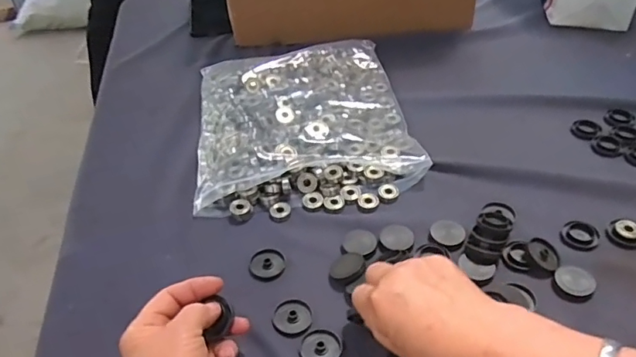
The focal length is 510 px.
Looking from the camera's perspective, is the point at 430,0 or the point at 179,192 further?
the point at 430,0

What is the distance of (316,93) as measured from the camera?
0.654 metres

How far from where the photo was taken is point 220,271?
483 millimetres

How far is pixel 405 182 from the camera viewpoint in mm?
550

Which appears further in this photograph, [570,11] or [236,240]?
[570,11]

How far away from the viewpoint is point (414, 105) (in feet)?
2.189

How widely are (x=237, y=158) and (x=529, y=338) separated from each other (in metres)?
0.357

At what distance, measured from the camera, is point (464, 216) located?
1.677 ft

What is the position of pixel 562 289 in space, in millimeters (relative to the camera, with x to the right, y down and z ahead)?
(210, 95, 439)

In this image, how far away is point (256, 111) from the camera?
620 millimetres

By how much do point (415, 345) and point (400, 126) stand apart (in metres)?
0.332

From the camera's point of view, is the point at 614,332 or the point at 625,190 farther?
the point at 625,190

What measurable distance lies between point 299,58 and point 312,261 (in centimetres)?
32.5

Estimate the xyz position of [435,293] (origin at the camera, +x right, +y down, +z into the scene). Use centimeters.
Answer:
(7.9, 7.6, 34.1)

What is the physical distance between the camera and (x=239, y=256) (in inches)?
19.57

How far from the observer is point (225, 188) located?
0.537 metres

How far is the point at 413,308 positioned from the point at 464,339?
3.7cm

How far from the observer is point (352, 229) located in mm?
507

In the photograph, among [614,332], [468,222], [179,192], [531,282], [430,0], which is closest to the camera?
[614,332]

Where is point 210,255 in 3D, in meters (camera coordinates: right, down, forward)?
(-0.104, 0.075, 0.499)

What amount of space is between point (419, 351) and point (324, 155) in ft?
0.932

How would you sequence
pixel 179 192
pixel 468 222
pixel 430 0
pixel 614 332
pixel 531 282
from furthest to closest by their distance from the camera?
pixel 430 0 → pixel 179 192 → pixel 468 222 → pixel 531 282 → pixel 614 332

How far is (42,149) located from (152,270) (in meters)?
1.432
